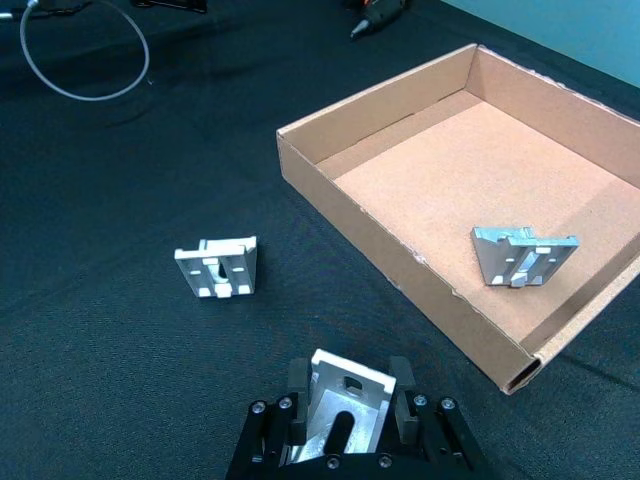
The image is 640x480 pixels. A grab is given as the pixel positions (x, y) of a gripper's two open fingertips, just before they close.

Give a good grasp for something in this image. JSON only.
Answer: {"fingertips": [[466, 256], [565, 269]]}

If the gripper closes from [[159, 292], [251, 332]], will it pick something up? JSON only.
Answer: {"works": false, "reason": "slips"}

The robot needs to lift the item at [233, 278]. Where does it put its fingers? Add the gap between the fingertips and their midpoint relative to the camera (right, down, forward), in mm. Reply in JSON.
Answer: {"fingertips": [[148, 287], [295, 282]], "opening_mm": 82, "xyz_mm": [-54, 24, 219]}

